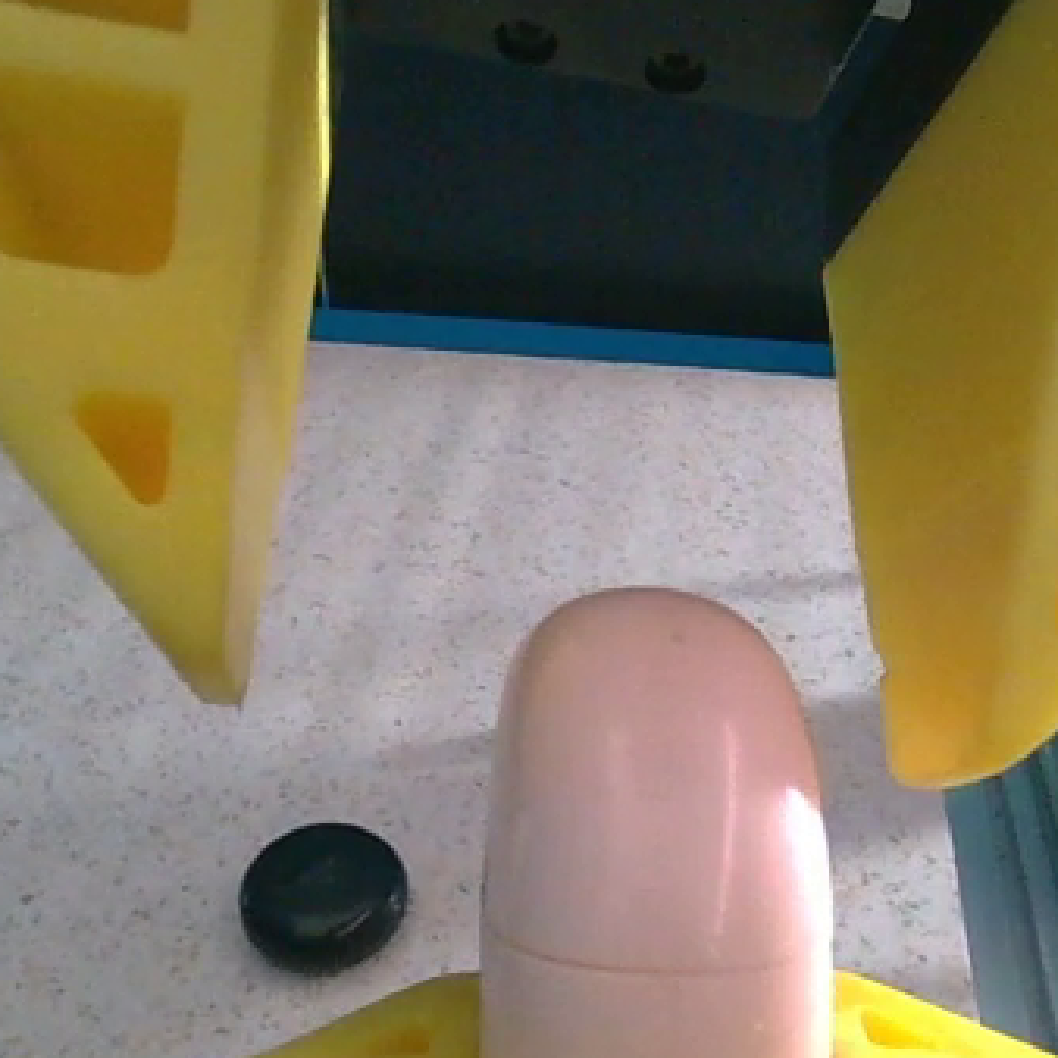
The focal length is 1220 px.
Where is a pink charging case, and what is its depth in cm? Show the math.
Pixel: (658, 1015)
Edges: (480, 970), (831, 970)
Size in pixels = 831 - 480 = 351 px
Physical size: about 1.9 cm
Depth = focal length * physical size / size in pixels = 1220 * 1.9 / 351 = 6.6 cm
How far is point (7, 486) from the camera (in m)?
0.555
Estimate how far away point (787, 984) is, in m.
0.063
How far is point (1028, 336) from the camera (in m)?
0.077
